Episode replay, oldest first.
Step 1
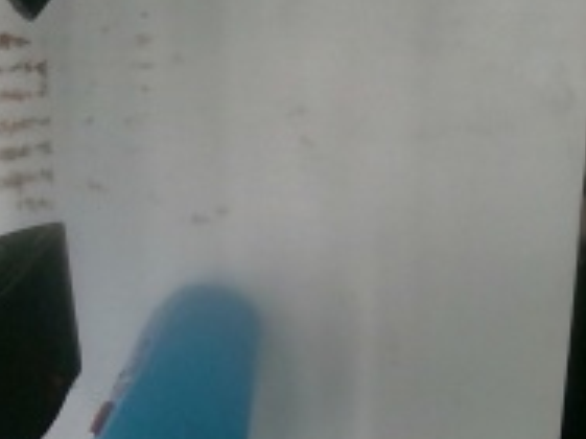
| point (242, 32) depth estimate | 0.259m |
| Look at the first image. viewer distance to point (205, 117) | 0.263m |
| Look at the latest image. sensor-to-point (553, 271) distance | 0.281m |
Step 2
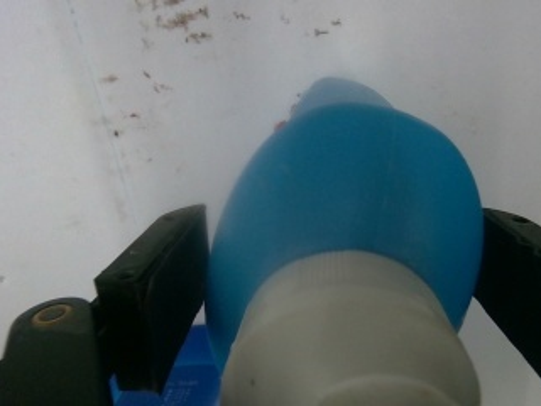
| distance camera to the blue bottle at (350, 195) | 0.071m |
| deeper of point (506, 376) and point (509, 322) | Point (506, 376) |
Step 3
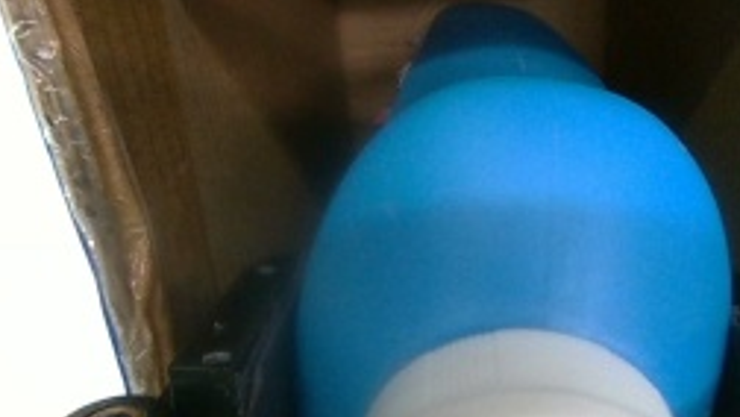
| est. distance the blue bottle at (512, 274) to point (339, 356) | 0.023m |
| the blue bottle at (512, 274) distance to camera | 0.068m |
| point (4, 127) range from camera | 0.288m |
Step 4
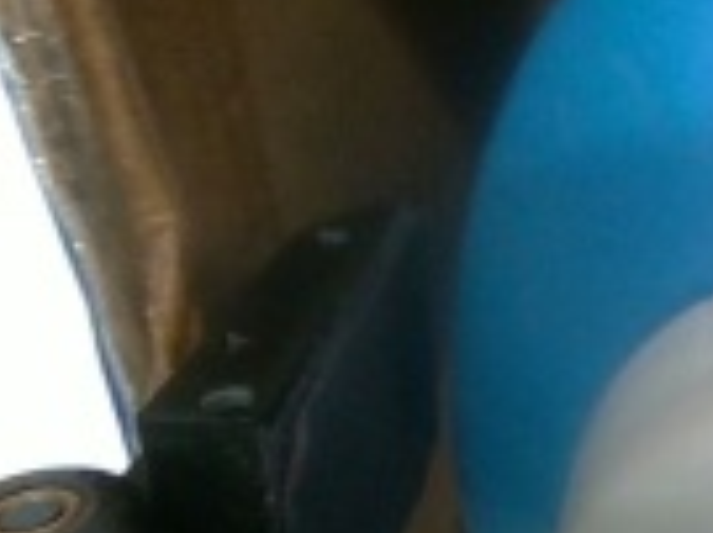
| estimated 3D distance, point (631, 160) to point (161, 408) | 0.033m |
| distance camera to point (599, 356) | 0.074m |
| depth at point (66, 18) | 0.086m |
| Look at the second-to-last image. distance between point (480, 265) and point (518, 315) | 0.007m |
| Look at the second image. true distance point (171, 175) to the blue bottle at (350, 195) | 0.187m |
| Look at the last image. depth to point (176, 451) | 0.074m |
